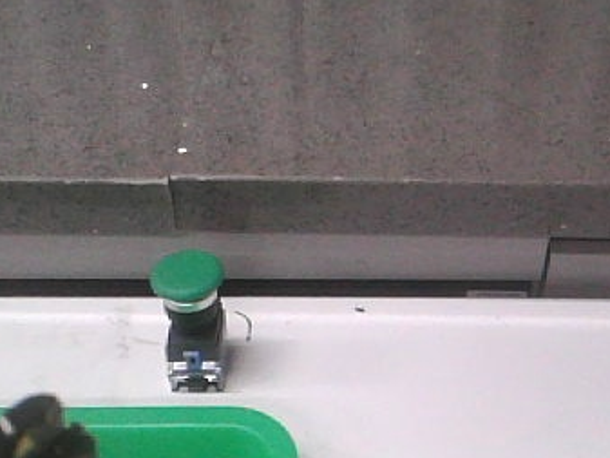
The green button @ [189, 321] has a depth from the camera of 48.2 cm.
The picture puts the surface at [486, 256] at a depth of 54.8 cm.
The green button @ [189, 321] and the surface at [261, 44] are 25.0 cm apart.
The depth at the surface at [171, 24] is 67.8 cm.
